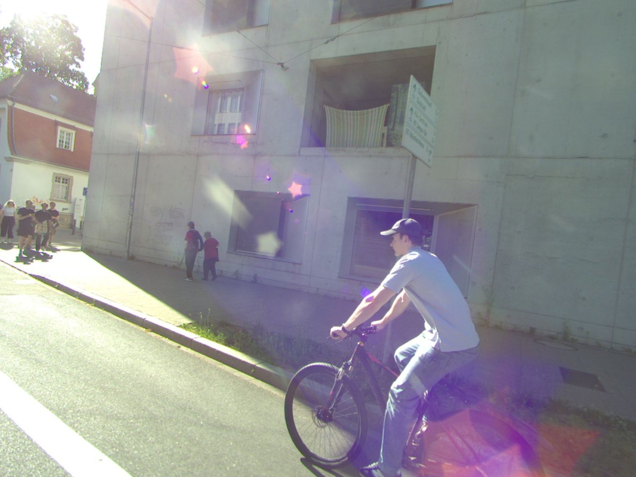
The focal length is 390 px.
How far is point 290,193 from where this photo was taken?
11.4 metres

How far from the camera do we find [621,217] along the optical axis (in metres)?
7.91

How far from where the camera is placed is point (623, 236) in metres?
7.88

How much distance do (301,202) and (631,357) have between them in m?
8.17

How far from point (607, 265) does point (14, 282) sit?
12821 millimetres

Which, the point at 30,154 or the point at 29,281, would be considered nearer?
the point at 29,281

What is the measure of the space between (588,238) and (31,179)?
104 feet

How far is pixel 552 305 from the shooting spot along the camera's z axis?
329 inches

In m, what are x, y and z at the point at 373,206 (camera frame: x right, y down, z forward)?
(1.51, -0.82, 10.67)

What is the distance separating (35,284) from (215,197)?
17.9 feet

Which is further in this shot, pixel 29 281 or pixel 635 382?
pixel 29 281

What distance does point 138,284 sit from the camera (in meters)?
9.42

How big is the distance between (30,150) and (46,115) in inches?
110

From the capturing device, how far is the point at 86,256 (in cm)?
1413

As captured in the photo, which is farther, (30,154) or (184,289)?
(30,154)

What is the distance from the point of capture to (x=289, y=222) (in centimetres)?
1189

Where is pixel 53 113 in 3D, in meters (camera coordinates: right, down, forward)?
(-19.04, -8.68, 28.24)

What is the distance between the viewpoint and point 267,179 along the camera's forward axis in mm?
11878

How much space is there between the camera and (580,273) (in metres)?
8.17

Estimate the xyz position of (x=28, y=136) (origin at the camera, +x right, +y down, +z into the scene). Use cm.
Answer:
(-1970, -665, 2665)

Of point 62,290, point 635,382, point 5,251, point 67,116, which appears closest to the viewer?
point 635,382

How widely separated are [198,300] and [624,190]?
8.92 metres

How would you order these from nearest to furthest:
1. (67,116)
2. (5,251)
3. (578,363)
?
(578,363) → (5,251) → (67,116)
